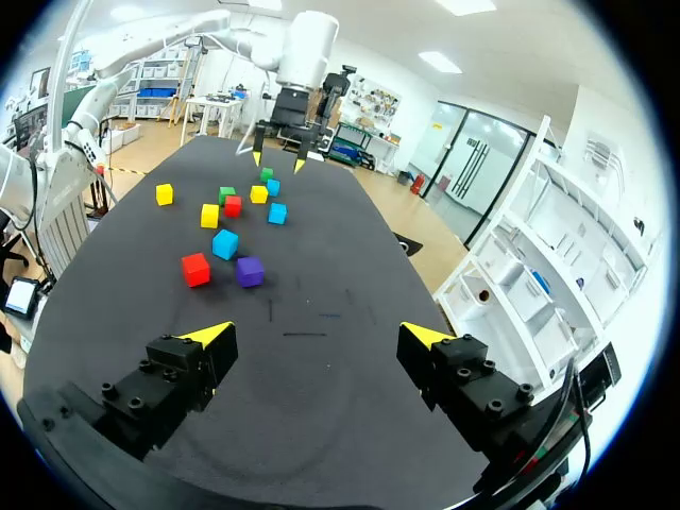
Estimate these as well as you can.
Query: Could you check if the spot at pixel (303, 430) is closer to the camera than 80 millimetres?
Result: no
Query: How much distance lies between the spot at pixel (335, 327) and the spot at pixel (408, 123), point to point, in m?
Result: 4.982 metres
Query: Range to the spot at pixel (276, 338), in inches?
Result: 10.0 inches
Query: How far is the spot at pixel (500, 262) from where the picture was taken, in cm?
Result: 107.1 centimetres
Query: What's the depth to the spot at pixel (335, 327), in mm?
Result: 298 millimetres
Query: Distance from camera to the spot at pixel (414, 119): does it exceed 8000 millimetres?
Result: no
